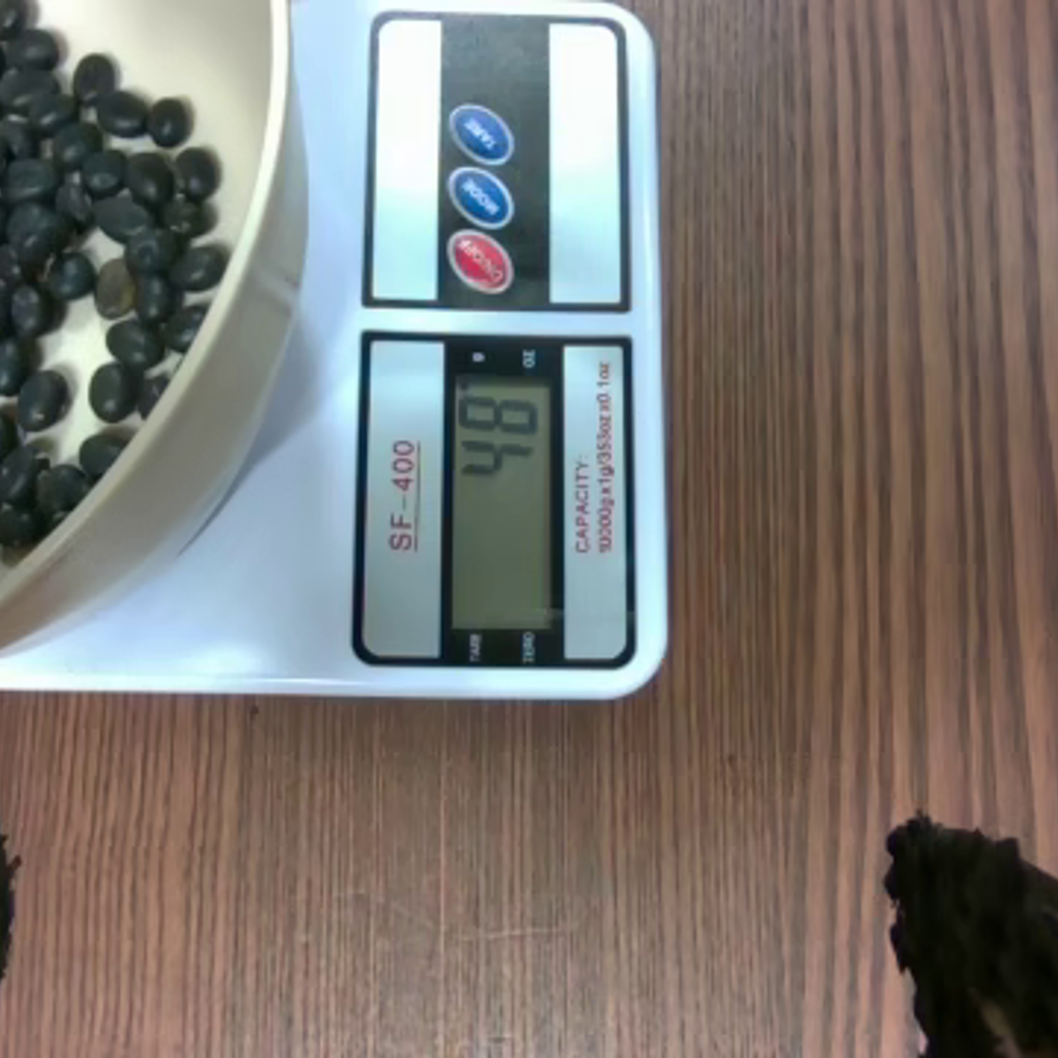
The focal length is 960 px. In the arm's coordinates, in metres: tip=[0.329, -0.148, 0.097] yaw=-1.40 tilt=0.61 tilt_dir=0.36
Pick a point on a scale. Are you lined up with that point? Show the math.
Scale: pixel (424, 559)
Spot straight below the gripper: (539, 760)
Offset right in the picture ≈ -0.021 m
Offset up in the picture ≈ 0.041 m
Picture right, in the arm's axes = (cos(yaw), sin(yaw)) = (cos(-1.40), sin(-1.40)) = (0.170, -0.985)
Picture up, in the arm's axes = (-sin(yaw), cos(yaw)) = (0.985, 0.170)
Move = offset right × picture right + offset up × picture up = -0.021 × (0.170, -0.985) + 0.041 × (0.985, 0.170) = (0.037, 0.028) m
Target = tip + move = (0.329, -0.148) + (0.037, 0.028) = (0.366, -0.120) m
Length of the move = √(0.037² + 0.028²) = 0.046 m
Lined up (within 0.02 m)? 0.046 ≥ 0.02, so no
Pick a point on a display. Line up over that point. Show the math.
Display: pixel (504, 401)
Spot straight below the gripper: (539, 760)
Offset right in the picture ≈ -0.006 m
Offset up in the picture ≈ 0.074 m
Picture right, in the arm's axes = (cos(yaw), sin(yaw)) = (cos(-1.40), sin(-1.40)) = (0.170, -0.985)
Picture up, in the arm's axes = (-sin(yaw), cos(yaw)) = (0.985, 0.170)
Move = offset right × picture right + offset up × picture up = -0.006 × (0.170, -0.985) + 0.074 × (0.985, 0.170) = (0.072, 0.018) m
Target = tip + move = (0.329, -0.148) + (0.072, 0.018) = (0.401, -0.130) m
Length of the move = √(0.072² + 0.018²) = 0.074 m
Lined up already (within 0.02 m)? 0.074 ≥ 0.02, so no
